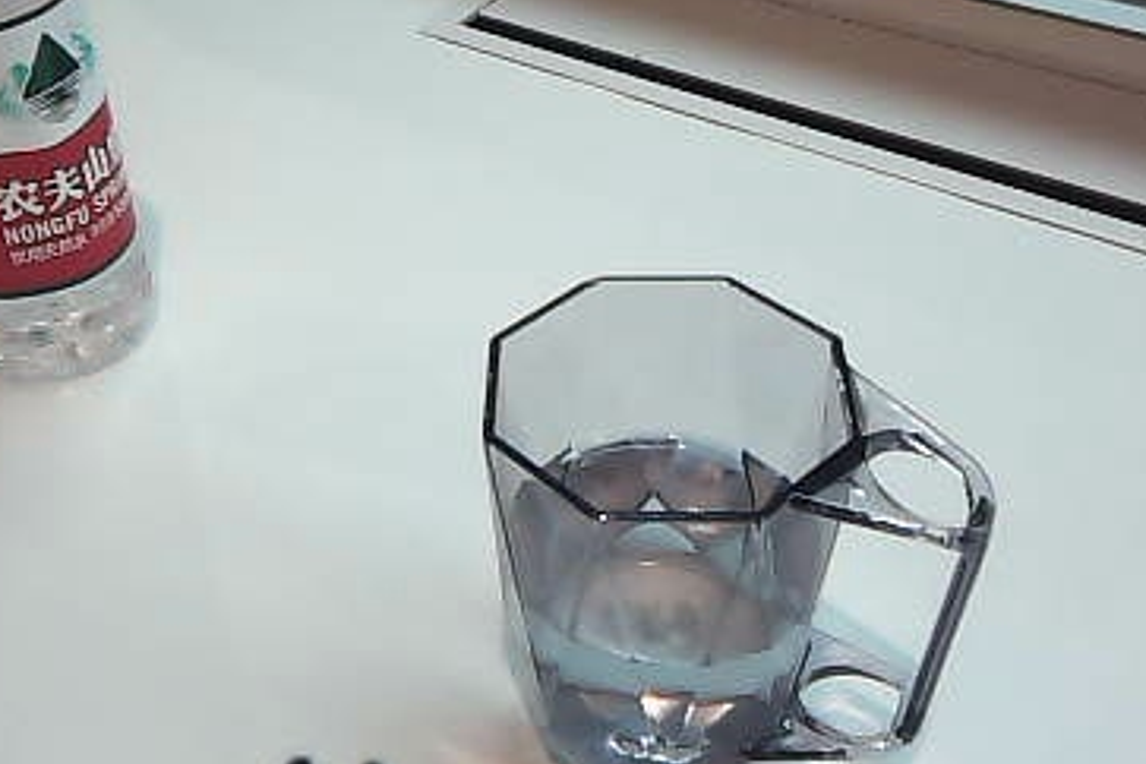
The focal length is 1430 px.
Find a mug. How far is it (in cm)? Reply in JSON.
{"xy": [686, 437], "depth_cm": 35.3}
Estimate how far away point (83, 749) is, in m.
0.358
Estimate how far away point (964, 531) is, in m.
0.283
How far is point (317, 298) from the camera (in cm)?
50.2
